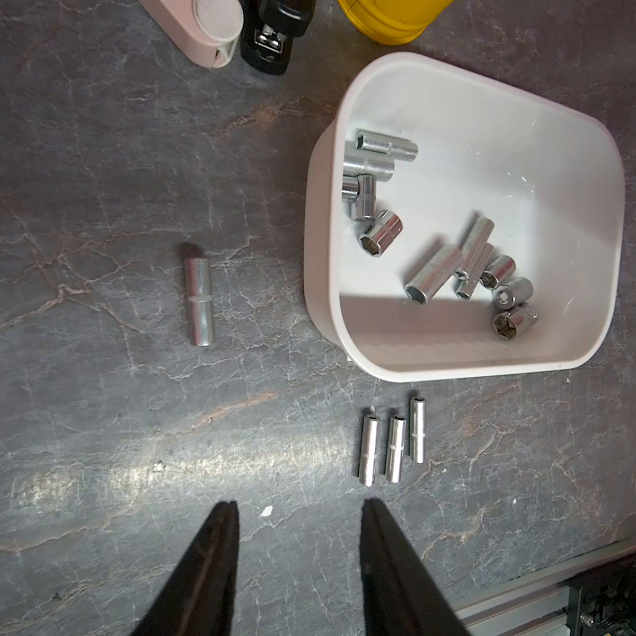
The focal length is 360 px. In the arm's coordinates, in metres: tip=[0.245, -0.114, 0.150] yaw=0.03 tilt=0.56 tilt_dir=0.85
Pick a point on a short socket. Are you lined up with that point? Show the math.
Short socket: pixel (381, 232)
Spot straight below the gripper: (211, 386)
Error right in the image ≈ 0.114 m
Error up in the image ≈ 0.093 m
Image right, in the arm's axes = (cos(yaw), sin(yaw)) = (cos(0.03), sin(0.03)) = (1.000, 0.030)
Image up, in the arm's axes = (-sin(yaw), cos(yaw)) = (-0.030, 1.000)
Move = error right × image right + error up × image up = 0.114 × (1.000, 0.030) + 0.093 × (-0.030, 1.000) = (0.111, 0.096) m
Target = tip + move = (0.245, -0.114) + (0.111, 0.096) = (0.356, -0.018) m
Length of the move = √(0.111² + 0.096²) = 0.147 m
Lined up (within 0.02 m)? 0.147 ≥ 0.02, so no
